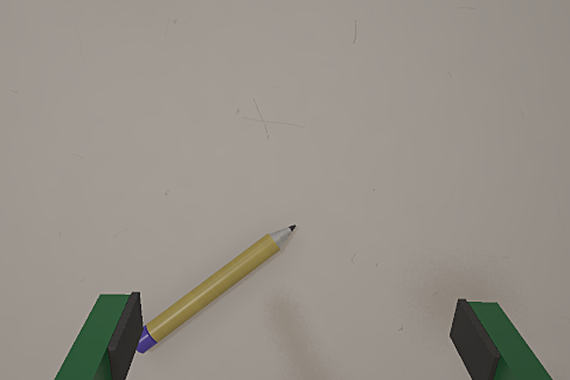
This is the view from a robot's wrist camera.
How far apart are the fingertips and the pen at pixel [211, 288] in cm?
~11.2 centimeters.
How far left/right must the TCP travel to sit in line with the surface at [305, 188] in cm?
Right 1.2 centimeters.
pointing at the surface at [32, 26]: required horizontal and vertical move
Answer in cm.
Left 12.9 centimeters; up 5.7 centimeters.
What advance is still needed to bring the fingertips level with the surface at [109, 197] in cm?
~11.5 centimeters.
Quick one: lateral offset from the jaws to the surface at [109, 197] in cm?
Left 8.8 centimeters.
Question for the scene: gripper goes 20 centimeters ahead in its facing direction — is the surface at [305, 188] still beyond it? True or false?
False.
